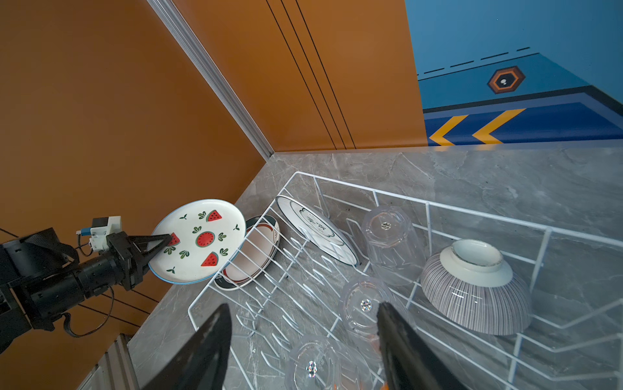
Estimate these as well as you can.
For the gripper to back away from the dish rack located at (563, 360), is the correct image-space direction up or down?
Answer: Up.
Is my hand over to the left of the dish rack located at (563, 360)? Yes or no?
Answer: Yes.
would moving the white plate located at (308, 221) left put more distance between it and the gripper? Yes or no?
Answer: No.
i need to know: does the dish rack located at (563, 360) go farther from the camera or closer to the camera when it's moved to the white plate located at (308, 221)?
Answer: Farther.
